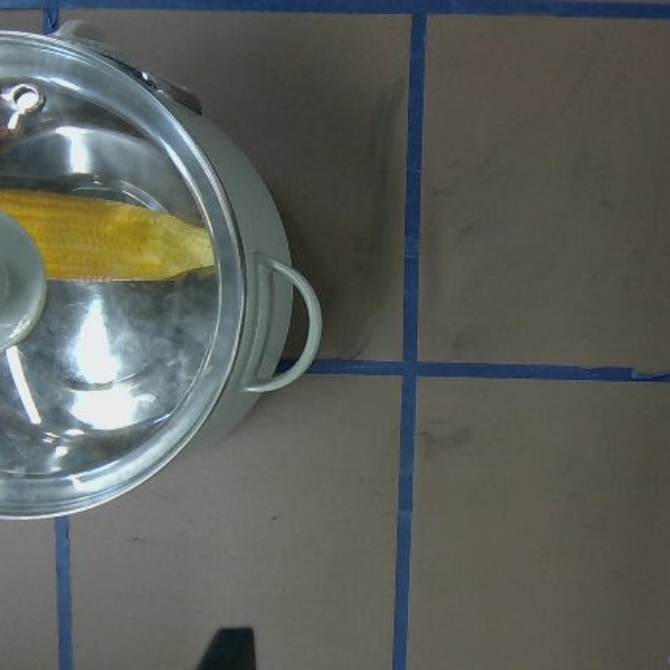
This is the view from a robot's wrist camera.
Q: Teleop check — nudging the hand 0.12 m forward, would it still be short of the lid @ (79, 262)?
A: Yes.
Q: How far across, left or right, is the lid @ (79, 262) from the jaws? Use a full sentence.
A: Seen from the wrist camera, the lid @ (79, 262) is offset from the fingertips by 200 mm to the left.
